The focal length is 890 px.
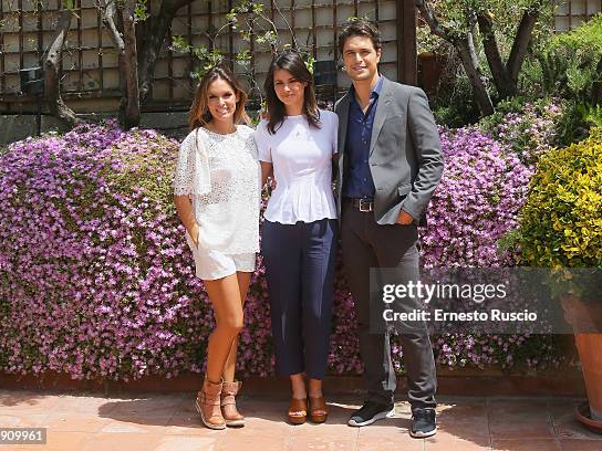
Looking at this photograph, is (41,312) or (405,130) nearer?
(405,130)

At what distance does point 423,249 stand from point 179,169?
140cm

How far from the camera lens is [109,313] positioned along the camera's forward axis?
5.03 metres

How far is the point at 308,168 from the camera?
4457 millimetres

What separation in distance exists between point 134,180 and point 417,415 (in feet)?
6.86

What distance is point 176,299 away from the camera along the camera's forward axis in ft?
16.4

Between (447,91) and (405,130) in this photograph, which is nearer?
(405,130)

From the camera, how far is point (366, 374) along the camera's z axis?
15.3 feet

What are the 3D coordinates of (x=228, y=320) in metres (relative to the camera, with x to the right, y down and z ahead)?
(-0.36, 0.48, 4.50)

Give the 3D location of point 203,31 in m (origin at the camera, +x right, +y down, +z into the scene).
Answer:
(-0.79, -1.56, 7.18)

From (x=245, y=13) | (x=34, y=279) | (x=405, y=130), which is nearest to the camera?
(x=405, y=130)

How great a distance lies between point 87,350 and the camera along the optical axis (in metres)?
5.11

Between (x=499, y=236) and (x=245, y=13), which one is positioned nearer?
(x=499, y=236)

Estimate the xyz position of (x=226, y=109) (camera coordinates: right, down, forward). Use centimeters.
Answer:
(-38, -58, 449)

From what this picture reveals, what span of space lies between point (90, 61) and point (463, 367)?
4128mm

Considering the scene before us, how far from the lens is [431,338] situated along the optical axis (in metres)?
4.91

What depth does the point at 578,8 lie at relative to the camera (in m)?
9.85

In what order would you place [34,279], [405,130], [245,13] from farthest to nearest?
[245,13] > [34,279] > [405,130]

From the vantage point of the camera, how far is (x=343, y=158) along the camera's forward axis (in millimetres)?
4467

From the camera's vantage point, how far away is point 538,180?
451 cm

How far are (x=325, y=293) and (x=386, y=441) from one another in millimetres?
799

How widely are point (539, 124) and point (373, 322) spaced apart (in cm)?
181

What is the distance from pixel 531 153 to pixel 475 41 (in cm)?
225
